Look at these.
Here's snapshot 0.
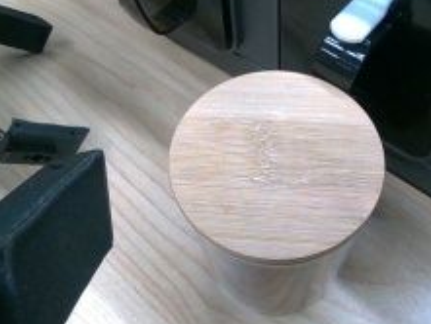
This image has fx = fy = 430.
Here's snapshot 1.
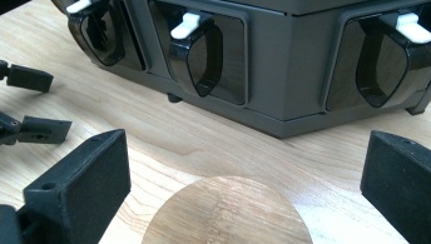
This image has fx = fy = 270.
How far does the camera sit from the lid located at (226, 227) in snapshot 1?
Around 11.0 cm.
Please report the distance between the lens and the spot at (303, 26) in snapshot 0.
Estimated at 16.9 cm.
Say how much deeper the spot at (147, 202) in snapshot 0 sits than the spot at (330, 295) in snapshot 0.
Looks like 3.4 cm.
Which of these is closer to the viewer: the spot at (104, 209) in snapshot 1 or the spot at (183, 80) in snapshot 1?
I'd say the spot at (104, 209) in snapshot 1.
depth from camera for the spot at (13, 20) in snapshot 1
About 46.3 cm.
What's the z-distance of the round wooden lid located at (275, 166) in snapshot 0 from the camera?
Approximately 13.0 cm.
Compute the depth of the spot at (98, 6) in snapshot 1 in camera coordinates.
That's 22.8 cm.
